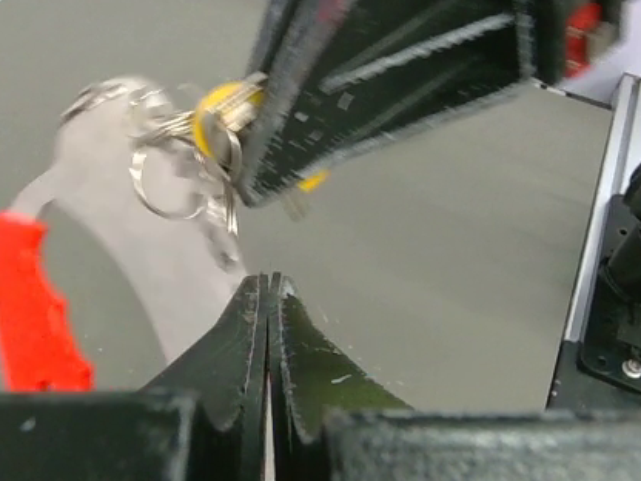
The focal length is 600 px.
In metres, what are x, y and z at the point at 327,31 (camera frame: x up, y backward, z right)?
(0.046, -0.132, 0.001)

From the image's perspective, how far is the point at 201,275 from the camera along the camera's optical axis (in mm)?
158

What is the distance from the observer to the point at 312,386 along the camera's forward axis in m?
0.084

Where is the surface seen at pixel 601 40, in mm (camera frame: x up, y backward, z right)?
(47, -144, 65)

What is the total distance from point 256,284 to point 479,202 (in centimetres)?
45.6

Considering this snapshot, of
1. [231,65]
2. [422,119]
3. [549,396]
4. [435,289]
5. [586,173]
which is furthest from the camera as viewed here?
[231,65]

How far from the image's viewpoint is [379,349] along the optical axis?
1.500 ft

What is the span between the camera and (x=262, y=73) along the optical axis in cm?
14.7

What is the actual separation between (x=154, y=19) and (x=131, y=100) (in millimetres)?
614

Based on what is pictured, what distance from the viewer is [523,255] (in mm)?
531

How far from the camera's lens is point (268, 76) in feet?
0.477

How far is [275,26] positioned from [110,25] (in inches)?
24.51

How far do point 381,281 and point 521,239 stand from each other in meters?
0.138

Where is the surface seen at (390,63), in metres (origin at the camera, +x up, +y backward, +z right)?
(0.042, -0.145, 0.017)

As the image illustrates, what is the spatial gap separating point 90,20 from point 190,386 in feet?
2.339

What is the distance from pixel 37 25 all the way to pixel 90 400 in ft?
2.479

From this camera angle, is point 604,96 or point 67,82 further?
point 604,96

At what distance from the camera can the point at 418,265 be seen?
51.0 cm

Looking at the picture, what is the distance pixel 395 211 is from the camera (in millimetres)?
543

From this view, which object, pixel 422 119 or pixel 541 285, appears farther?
pixel 541 285

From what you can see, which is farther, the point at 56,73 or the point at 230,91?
the point at 56,73

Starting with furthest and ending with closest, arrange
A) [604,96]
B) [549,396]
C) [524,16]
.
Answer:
[604,96]
[549,396]
[524,16]

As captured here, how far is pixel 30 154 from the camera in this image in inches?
21.17
